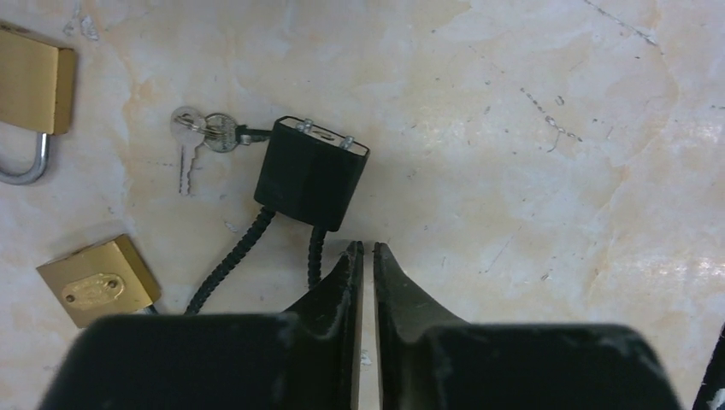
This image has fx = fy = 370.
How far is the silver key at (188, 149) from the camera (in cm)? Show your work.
True size ≈ 3.4 cm
Endpoints: (188, 107), (188, 194)
Size in pixels = 194 − 107 = 87 px
Distance from the camera = focal length × true size / size in pixels = 370 × 3.4 / 87 = 14.5 cm
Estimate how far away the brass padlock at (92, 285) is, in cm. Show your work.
True size ≈ 3.7 cm
Endpoints: (58, 299), (146, 266)
Size in pixels = √((146 − 58)² + (299 − 266)²) = 94 px
Distance from the camera = focal length × true size / size in pixels = 370 × 3.7 / 94 = 14.6 cm
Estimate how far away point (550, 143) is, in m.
0.142
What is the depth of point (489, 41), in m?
0.130
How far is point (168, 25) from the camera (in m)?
0.129
